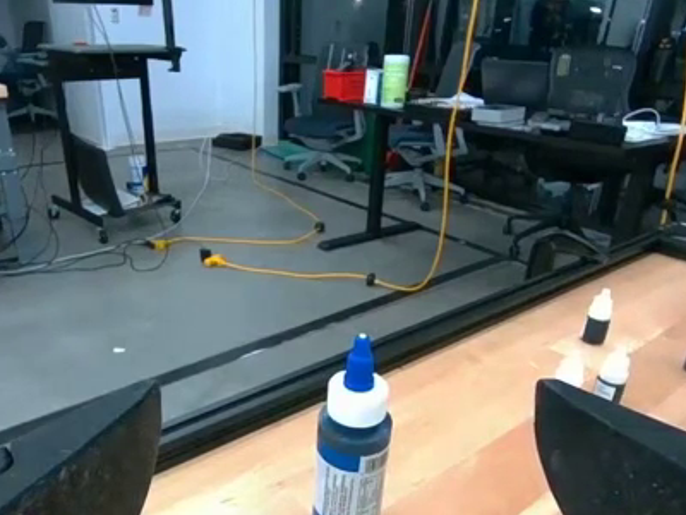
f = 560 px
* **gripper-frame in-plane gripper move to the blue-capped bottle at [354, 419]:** 1 cm to the right, then 7 cm down
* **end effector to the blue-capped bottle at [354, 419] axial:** 12 cm
